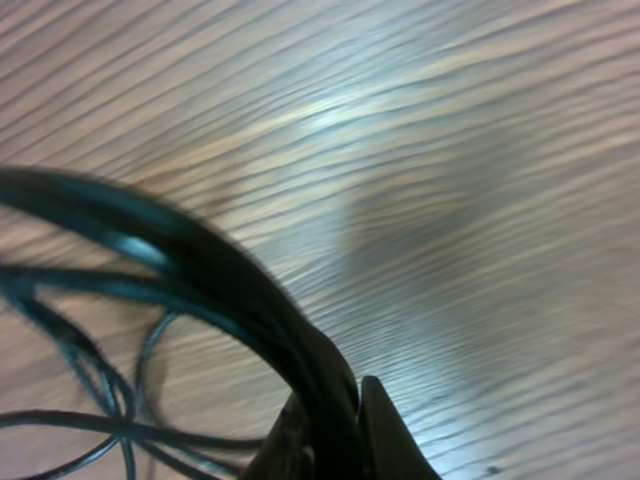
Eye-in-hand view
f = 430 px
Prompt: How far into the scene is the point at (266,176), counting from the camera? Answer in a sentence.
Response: It's about 21.7 centimeters away.

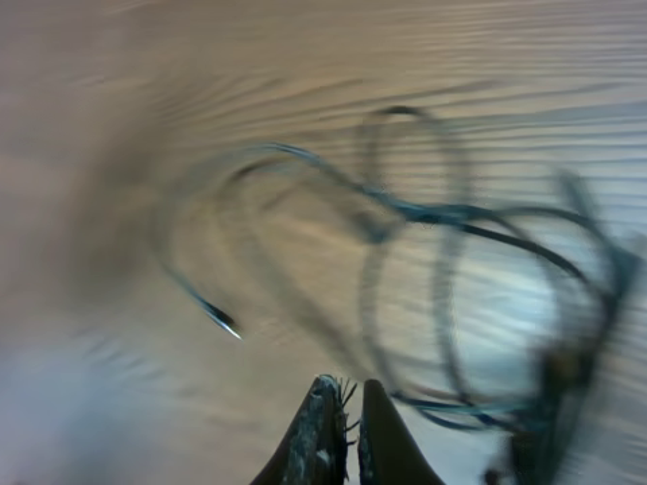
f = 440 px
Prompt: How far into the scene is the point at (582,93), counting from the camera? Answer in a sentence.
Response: It's about 25.2 centimeters away.

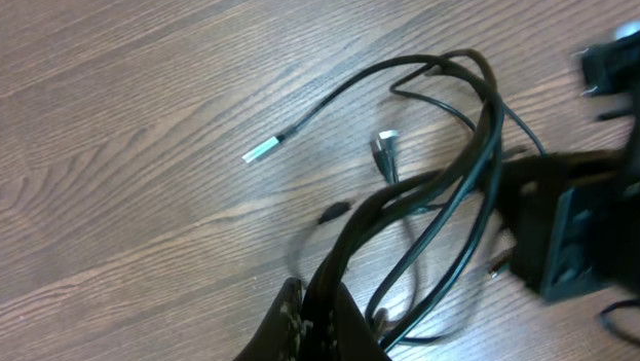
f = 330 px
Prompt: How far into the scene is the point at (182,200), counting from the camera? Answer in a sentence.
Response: It's about 37.7 centimeters away.

